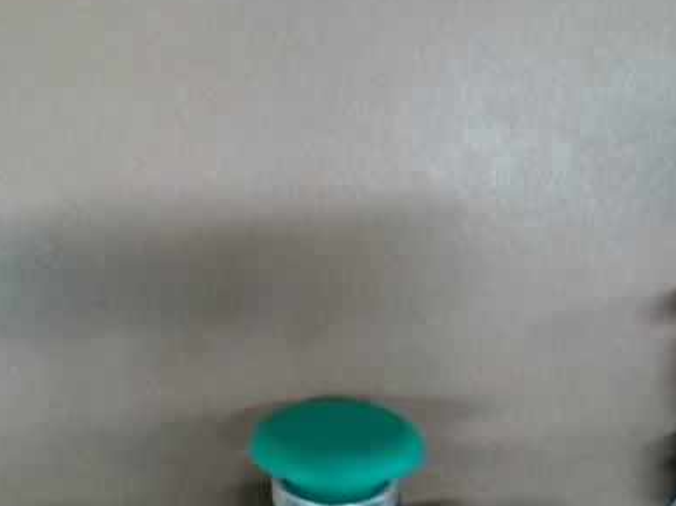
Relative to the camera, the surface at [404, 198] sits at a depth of 159 mm.
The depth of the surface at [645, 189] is 157 mm.
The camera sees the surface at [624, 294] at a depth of 159 mm.
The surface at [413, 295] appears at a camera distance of 161 mm.
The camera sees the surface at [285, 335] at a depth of 162 mm.
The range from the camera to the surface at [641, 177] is 157 mm.
